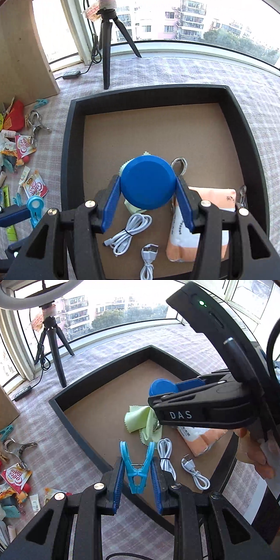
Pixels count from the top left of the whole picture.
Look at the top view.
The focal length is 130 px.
Quick one: depth of the black tray at 73,137? A rough figure will do. Tell me briefly.

Looks like 21 centimeters.

closer to camera: the blue lid at 147,182 or the point at 228,134? Answer in a sentence.

The blue lid at 147,182 is nearer.

Can you tell how far the point at 116,130 is from the camera? A rough figure will do. Answer in a sentence.

The depth is 25 centimeters.

Need depth of the point at 137,172 from the camera. A rough figure will do. Tell me briefly.

Somewhere near 11 centimeters.

what depth is the point at 146,120 at
A rough figure will do. Answer in a sentence.

It's about 25 centimeters away.

